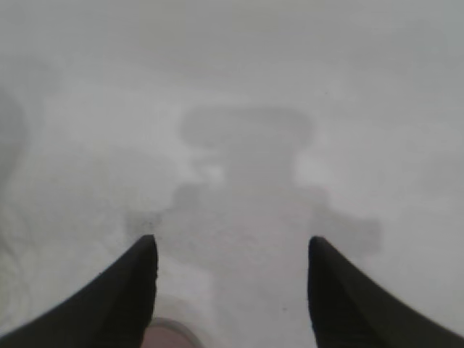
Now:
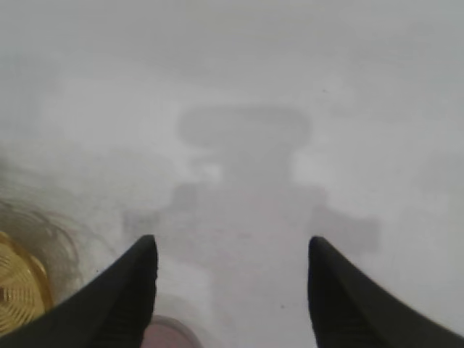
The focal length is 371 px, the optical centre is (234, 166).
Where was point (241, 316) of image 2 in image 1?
[243, 318]
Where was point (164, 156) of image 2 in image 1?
[166, 157]
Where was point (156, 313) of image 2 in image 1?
[157, 315]
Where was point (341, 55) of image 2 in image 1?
[342, 57]
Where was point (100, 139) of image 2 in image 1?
[101, 140]
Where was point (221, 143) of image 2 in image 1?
[222, 145]
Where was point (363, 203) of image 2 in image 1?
[364, 204]
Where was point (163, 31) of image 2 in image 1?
[165, 33]
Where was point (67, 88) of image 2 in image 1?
[69, 89]
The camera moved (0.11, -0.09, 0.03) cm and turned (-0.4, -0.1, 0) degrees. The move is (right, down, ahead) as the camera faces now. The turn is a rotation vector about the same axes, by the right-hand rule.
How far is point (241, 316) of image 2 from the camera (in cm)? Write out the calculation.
In image 1: (243, 318)
Lens distortion: small
Corrected for the turn = (243, 318) rotated by (0.4, 0.1, 0) degrees = (244, 315)
Disparity in x = 244 - 241 = 3 px, too small to triangulate
Estimated depth ~ 24.0 cm
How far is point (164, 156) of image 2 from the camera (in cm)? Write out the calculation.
In image 1: (166, 157)
Lens distortion: small
Corrected for the turn = (166, 157) rotated by (0.4, 0.1, 0) degrees = (167, 154)
Disparity in x = 167 - 164 = 3 px, too small to triangulate
Estimated depth ~ 24.3 cm
